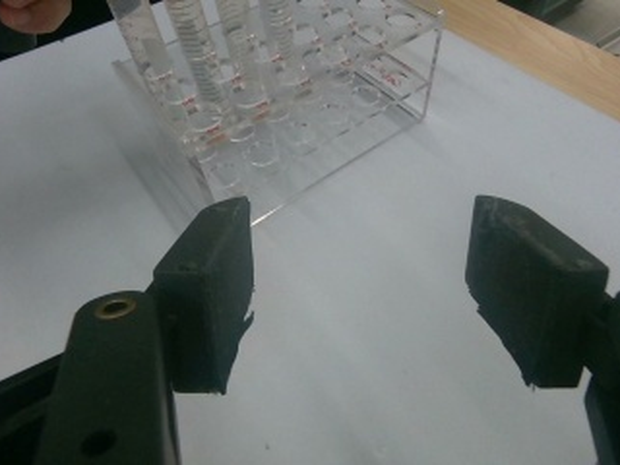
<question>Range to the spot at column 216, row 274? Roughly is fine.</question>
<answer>Approx. 3 inches</answer>
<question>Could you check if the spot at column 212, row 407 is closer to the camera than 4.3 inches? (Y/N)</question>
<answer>N</answer>
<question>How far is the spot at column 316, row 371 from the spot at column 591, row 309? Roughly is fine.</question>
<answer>Approx. 5 inches</answer>
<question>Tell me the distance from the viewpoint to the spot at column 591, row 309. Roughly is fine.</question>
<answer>Approx. 3 inches</answer>
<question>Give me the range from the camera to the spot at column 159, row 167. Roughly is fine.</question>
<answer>Approx. 11 inches</answer>
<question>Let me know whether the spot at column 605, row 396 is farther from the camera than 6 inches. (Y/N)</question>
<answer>N</answer>
